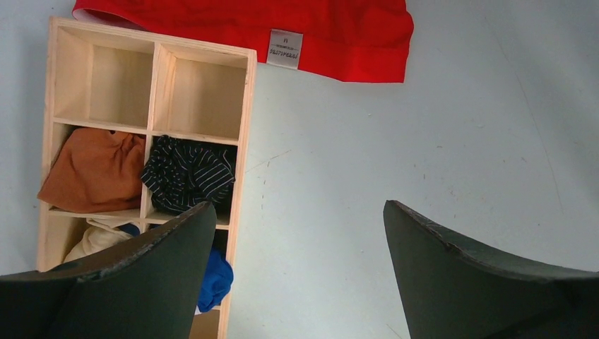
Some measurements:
If the camera rolled a full turn around its lens axis, which side of the image would the dark striped cloth at pixel (188, 174) be on, left or right?
Answer:
left
Which side edge of the frame is the wooden box at pixel (184, 102) closest to: left or right?
Answer:
left
Pulling the rust-brown cloth at pixel (92, 183) to centre it in the picture: is the trailing edge its right or left side?
Answer:
left
